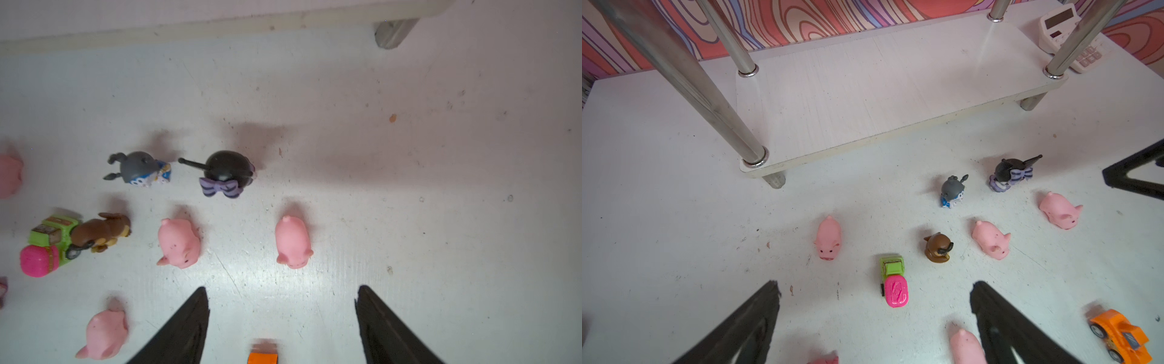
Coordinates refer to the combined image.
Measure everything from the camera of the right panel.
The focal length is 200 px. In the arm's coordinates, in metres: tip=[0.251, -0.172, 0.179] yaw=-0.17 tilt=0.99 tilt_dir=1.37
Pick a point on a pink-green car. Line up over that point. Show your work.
Pink-green car: pixel (894, 283)
Where the gripper would land: (867, 300)
Offset right in the image ≈ 0.028 m
Offset up in the image ≈ 0.014 m
Image right, in the arm's axes = (cos(yaw), sin(yaw)) = (cos(-0.17), sin(-0.17)) = (0.986, -0.169)
Image up, in the arm's axes = (-sin(yaw), cos(yaw)) = (0.169, 0.986)
Move = offset right × image right + offset up × image up = 0.028 × (0.986, -0.169) + 0.014 × (0.169, 0.986) = (0.030, 0.009) m
Goal = tip + move = (0.251, -0.172) + (0.030, 0.009) = (0.281, -0.163) m
Distance to move = √(0.030² + 0.009²) = 0.031 m
Already lined up (within 0.02 m)? 0.031 ≥ 0.02, so no
